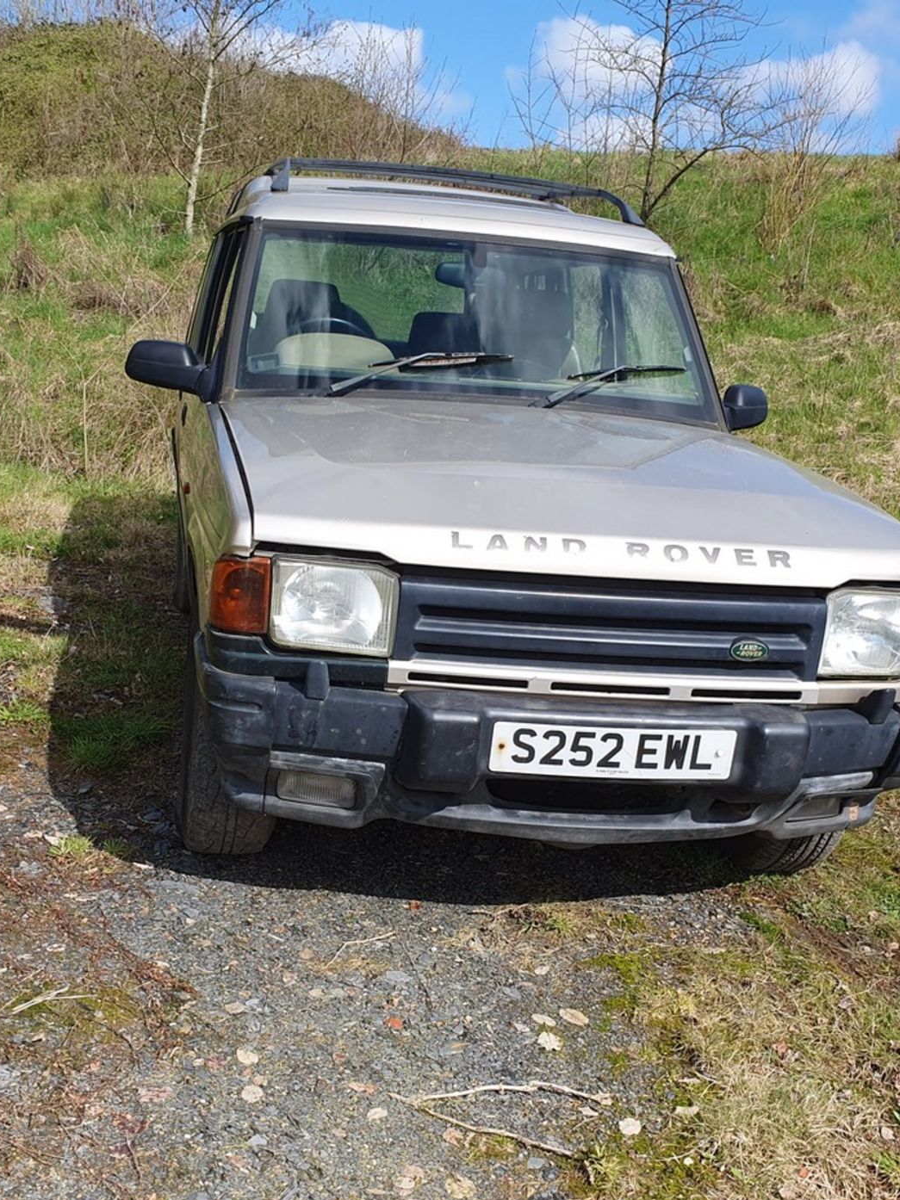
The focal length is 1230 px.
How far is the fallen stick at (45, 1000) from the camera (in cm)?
285.5
